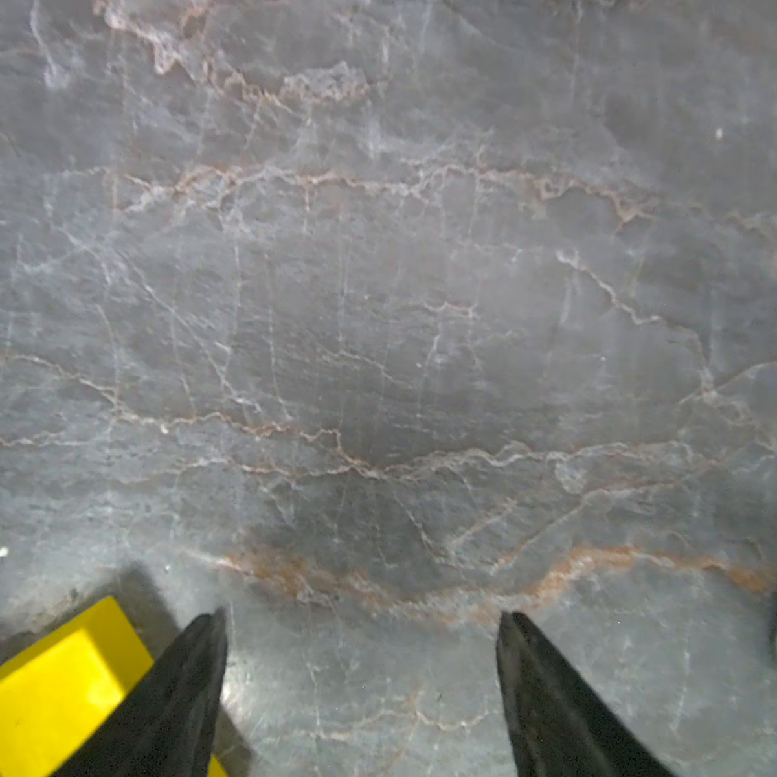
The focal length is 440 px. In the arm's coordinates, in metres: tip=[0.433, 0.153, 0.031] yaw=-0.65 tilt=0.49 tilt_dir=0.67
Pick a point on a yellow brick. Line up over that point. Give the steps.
Yellow brick: at (55, 680)
Where the gripper would land: (354, 593)
Gap right in the image ≈ -0.066 m
Gap up in the image ≈ -0.009 m
Image right, in the arm's axes = (cos(yaw), sin(yaw)) = (cos(-0.65), sin(-0.65)) = (0.796, -0.605)
Image up, in the arm's axes = (-sin(yaw), cos(yaw)) = (0.605, 0.796)
Move = gap right × image right + gap up × image up = -0.066 × (0.796, -0.605) + (-0.009) × (0.605, 0.796) = (-0.058, 0.033) m
Target = tip + move = (0.433, 0.153) + (-0.058, 0.033) = (0.375, 0.186) m
Length of the move = √((-0.058)² + 0.033²) = 0.067 m
Lined up before the move (within 0.02 m)? 0.067 ≥ 0.02, so no
